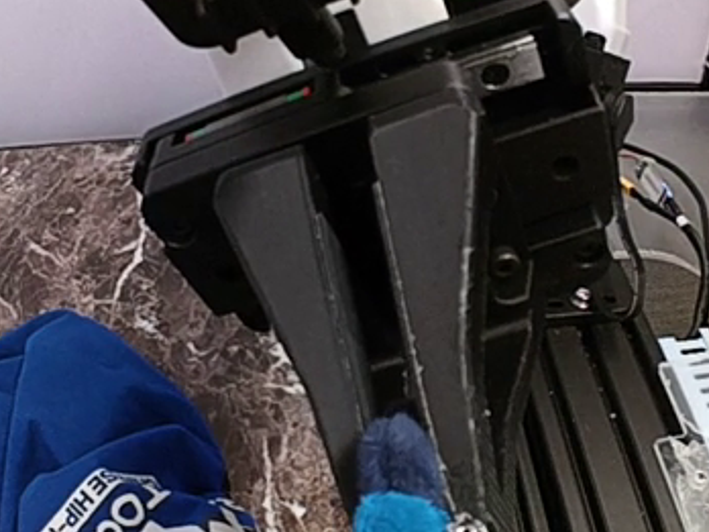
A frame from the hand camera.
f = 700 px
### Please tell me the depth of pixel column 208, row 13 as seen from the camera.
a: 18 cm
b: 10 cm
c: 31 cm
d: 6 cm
b: 10 cm

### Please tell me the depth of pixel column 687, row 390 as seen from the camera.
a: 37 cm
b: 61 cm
a: 37 cm

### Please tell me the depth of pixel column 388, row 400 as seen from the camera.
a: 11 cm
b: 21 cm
a: 11 cm

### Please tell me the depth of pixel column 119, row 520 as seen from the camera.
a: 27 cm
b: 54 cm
a: 27 cm

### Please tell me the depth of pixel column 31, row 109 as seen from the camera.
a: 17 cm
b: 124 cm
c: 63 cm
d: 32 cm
c: 63 cm

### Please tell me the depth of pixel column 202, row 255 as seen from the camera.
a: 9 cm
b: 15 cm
b: 15 cm

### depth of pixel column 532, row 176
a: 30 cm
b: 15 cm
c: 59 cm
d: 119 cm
b: 15 cm

